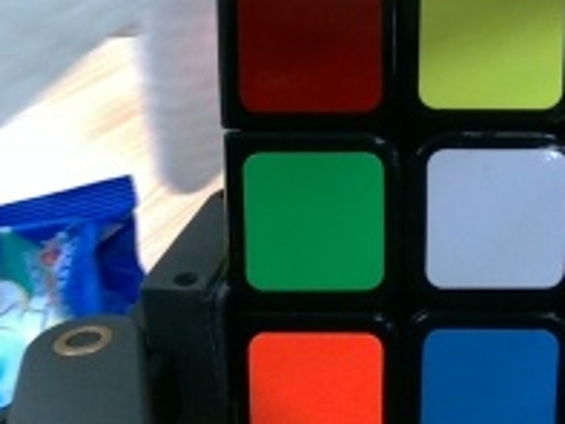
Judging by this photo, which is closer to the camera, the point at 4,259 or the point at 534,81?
the point at 534,81

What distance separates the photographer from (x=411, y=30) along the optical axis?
0.07 m

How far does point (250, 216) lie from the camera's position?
0.241 ft

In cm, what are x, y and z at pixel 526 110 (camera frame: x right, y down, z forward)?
(2.7, -1.1, 6.5)

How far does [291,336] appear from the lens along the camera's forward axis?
2.94 inches

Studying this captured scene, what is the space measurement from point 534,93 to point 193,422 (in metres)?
0.06

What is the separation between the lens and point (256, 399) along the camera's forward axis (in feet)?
0.25

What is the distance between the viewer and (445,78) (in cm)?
6.6

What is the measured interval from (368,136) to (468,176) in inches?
0.48

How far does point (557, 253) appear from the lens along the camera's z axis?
6.7 cm

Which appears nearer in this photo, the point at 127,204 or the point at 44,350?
the point at 44,350

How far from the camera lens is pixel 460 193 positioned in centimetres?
6.8

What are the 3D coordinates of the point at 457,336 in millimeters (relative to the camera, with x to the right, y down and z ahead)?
(20, 15, 70)

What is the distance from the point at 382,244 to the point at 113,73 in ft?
1.21

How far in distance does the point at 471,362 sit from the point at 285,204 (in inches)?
1.12

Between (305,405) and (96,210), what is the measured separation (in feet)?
0.53

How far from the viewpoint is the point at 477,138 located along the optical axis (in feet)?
0.22

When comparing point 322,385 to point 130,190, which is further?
point 130,190

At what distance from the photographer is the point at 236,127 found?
0.240ft

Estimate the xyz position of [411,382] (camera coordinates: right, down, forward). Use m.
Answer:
(0.015, 0.020, 0.072)
